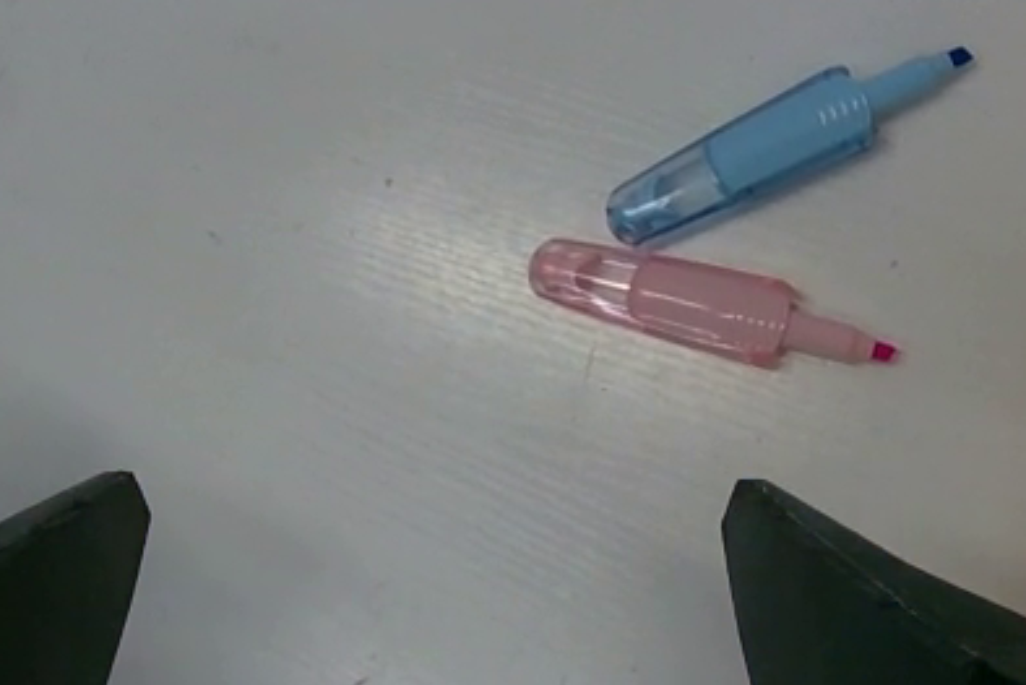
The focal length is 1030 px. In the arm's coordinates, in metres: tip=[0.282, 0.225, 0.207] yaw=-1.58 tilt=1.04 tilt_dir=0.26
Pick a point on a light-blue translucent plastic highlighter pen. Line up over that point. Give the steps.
Light-blue translucent plastic highlighter pen: at (818, 123)
Spot straight below the gripper: (699, 497)
Offset right in the image ~ 0.040 m
Offset up in the image ~ 0.110 m
Image right, in the arm's axes = (cos(yaw), sin(yaw)) = (cos(-1.58), sin(-1.58)) = (-0.009, -1.000)
Image up, in the arm's axes = (-sin(yaw), cos(yaw)) = (1.000, -0.009)
Move = offset right * image right + offset up * image up = 0.040 * (-0.009, -1.000) + 0.110 * (1.000, -0.009) = (0.110, -0.041) m
New position = tip + move = (0.282, 0.225) + (0.110, -0.041) = (0.392, 0.184) m
Length of the move = sqrt(0.110**2 + (-0.041)**2) = 0.117 m
Lined up to begin with (within 0.02 m)? 0.117 >= 0.02, so no
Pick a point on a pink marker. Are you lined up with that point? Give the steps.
Pink marker: at (720, 311)
Spot straight below the gripper: (699, 497)
Offset right in the image ~ 0.009 m
Offset up in the image ~ 0.057 m
Image right, in the arm's axes = (cos(yaw), sin(yaw)) = (cos(-1.58), sin(-1.58)) = (-0.009, -1.000)
Image up, in the arm's axes = (-sin(yaw), cos(yaw)) = (1.000, -0.009)
Move = offset right * image right + offset up * image up = 0.009 * (-0.009, -1.000) + 0.057 * (1.000, -0.009) = (0.057, -0.010) m
New position = tip + move = (0.282, 0.225) + (0.057, -0.010) = (0.339, 0.215) m
Length of the move = sqrt(0.057**2 + (-0.010)**2) = 0.058 m
Lined up (within 0.02 m)? 0.058 >= 0.02, so no
